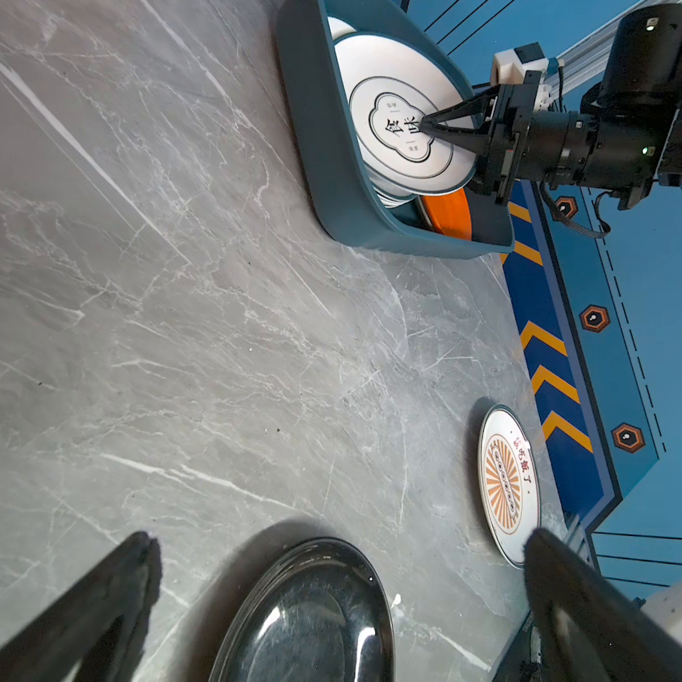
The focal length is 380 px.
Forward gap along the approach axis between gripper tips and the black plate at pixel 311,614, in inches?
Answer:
The along-axis distance from the fingertips to the black plate at pixel 311,614 works out to 3.3 inches.
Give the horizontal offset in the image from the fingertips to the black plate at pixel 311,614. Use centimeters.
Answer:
The arm's lateral step to align the jaws with the black plate at pixel 311,614 is 1.7 centimeters left.
